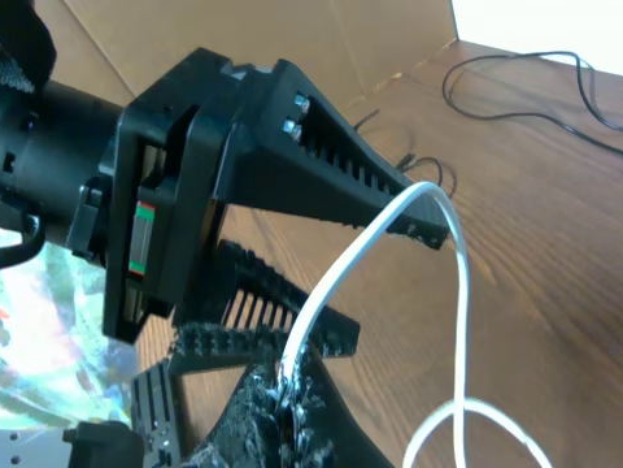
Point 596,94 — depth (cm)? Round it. 61
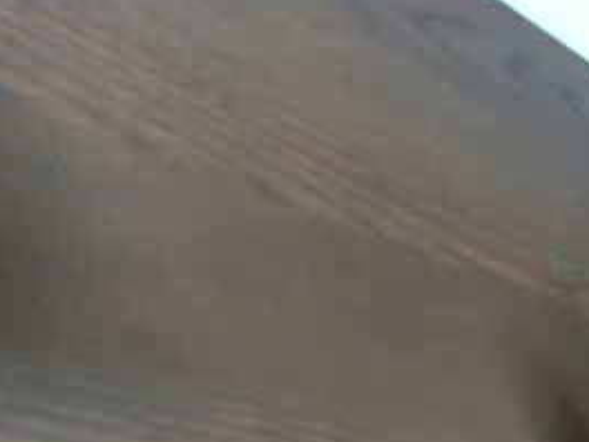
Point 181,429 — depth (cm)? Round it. 39
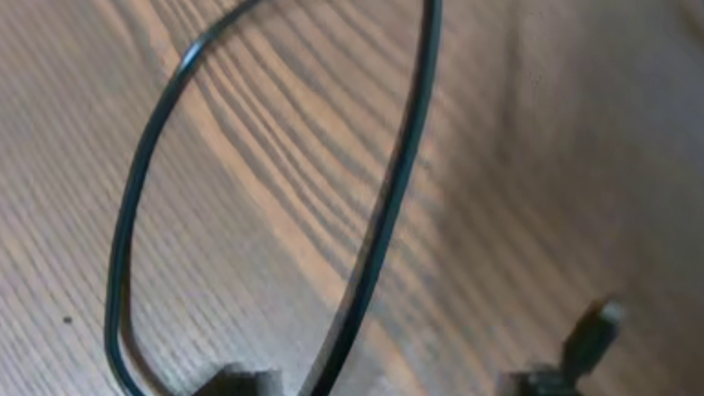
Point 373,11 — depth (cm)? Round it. 24
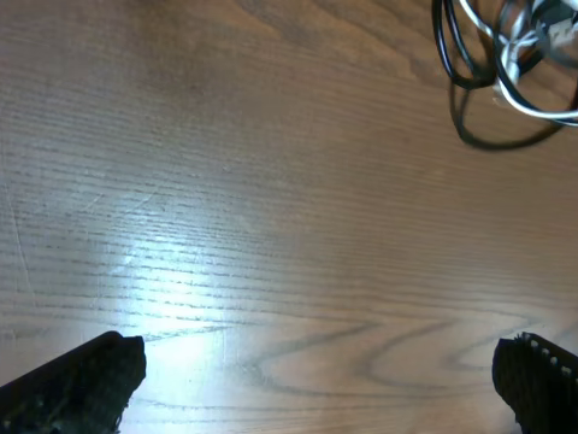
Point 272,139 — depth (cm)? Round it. 22
